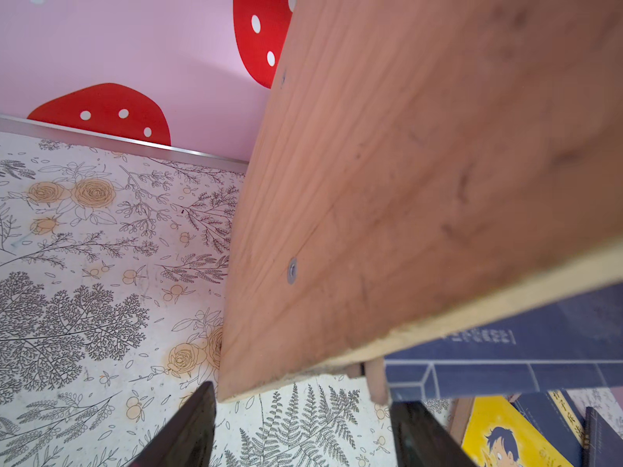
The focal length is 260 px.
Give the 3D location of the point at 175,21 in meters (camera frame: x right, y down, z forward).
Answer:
(-0.142, -0.206, 0.278)

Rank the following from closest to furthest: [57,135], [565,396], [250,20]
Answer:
[250,20]
[57,135]
[565,396]

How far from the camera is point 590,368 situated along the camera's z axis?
4.38 inches

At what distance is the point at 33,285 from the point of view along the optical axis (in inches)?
9.05

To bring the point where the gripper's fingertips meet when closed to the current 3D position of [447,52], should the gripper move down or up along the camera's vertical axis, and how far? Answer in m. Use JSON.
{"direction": "up", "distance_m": 0.086}

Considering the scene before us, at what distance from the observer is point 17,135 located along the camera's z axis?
0.291m

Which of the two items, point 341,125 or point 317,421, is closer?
point 341,125

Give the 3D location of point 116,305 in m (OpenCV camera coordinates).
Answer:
(-0.191, 0.066, 0.249)

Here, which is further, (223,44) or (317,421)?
(223,44)

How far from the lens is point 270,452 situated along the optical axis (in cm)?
24.1

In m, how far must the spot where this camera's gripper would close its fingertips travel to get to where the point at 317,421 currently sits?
0.224

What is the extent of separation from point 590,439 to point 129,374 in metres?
0.648

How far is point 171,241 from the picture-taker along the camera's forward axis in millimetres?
303

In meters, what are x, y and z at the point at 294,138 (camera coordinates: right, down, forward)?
(-0.009, -0.043, 0.131)

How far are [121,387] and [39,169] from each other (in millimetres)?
241

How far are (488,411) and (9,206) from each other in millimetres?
595

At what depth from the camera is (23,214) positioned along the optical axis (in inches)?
10.03

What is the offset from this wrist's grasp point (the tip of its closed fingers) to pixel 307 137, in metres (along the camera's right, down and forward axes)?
(0.001, -0.093, 0.023)

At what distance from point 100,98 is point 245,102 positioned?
17.2 cm

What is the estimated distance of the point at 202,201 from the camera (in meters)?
0.346

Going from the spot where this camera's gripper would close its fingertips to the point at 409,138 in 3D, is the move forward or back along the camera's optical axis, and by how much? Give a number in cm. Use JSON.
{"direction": "back", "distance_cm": 3.8}

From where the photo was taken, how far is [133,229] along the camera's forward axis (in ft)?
0.956

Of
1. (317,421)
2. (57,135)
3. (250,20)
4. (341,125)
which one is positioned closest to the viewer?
(341,125)

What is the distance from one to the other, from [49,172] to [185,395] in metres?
0.273

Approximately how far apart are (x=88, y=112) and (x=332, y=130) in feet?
1.275

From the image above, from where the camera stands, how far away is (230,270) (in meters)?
0.291

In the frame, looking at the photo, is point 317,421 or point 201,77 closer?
point 317,421
